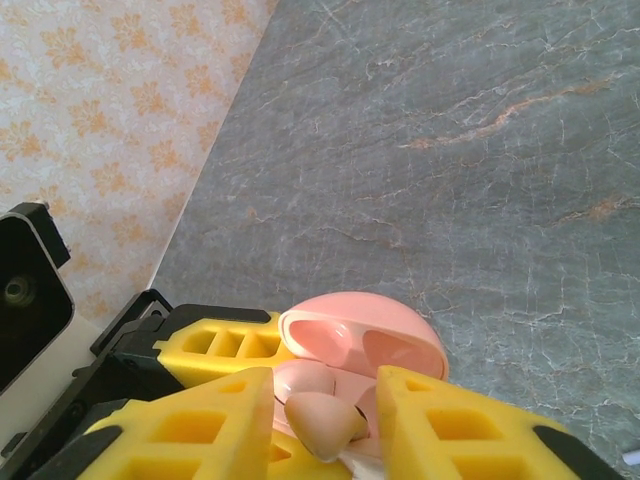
How far is it, along the gripper's heading, from the fingertips to the glossy salmon-pink earbud seen at [301, 375]? Answer in m. Digits only. 0.006
What's the lateral misalignment of the glossy salmon-pink earbud seen at [301, 375] relative to the jaws? Answer in m. left 0.006
